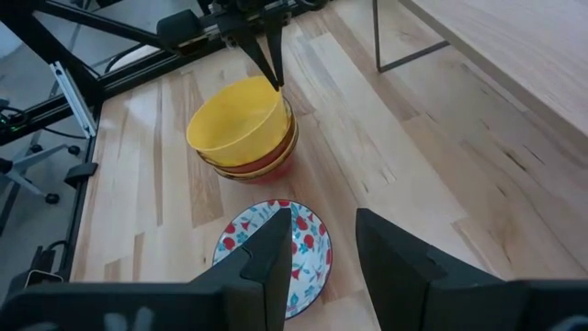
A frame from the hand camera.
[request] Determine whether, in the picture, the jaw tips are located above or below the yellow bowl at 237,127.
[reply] Below.
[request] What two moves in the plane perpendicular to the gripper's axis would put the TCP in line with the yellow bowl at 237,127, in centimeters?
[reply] 8.6 cm left, 3.0 cm down.
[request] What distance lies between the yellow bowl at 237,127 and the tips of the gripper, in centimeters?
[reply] 29.6 cm.
